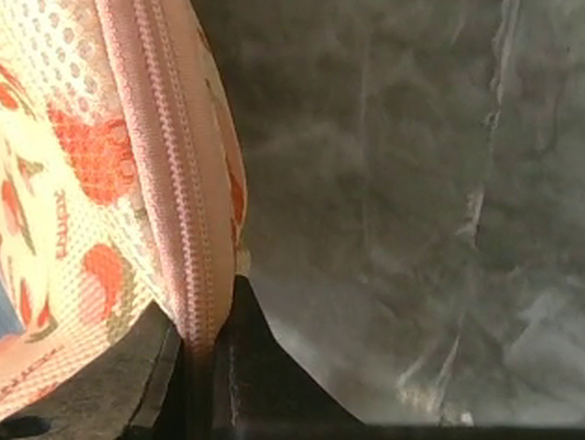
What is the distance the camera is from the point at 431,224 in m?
0.17

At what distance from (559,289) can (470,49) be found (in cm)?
5.0

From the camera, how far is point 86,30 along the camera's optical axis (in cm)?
10.0

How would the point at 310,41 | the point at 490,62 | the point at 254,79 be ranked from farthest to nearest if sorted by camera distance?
the point at 254,79 → the point at 310,41 → the point at 490,62

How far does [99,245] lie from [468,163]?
7.7 centimetres

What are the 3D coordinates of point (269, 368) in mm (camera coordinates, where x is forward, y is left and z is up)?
(95, 3, -19)

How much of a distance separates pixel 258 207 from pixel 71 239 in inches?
3.07

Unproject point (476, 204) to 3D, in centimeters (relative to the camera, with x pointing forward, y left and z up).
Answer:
(15.7, -3.8, 0.3)

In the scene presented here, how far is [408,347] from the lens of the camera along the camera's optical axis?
0.19 metres

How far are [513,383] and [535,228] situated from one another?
0.04 metres

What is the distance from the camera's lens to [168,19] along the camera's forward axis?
0.327ft

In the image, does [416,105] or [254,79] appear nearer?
[416,105]

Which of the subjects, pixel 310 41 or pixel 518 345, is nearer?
pixel 518 345

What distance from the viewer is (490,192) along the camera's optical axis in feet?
0.50

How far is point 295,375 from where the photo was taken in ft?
0.31

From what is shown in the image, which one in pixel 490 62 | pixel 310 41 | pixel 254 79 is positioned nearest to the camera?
pixel 490 62

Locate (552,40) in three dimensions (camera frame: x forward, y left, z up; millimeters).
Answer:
(131, -45, 32)

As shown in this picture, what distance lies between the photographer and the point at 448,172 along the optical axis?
16.0 centimetres

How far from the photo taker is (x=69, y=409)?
0.08 m

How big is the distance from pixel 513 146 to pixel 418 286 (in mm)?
47

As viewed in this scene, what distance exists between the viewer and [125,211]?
0.352ft

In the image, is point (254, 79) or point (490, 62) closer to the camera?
point (490, 62)

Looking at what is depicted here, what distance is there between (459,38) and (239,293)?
6.6cm
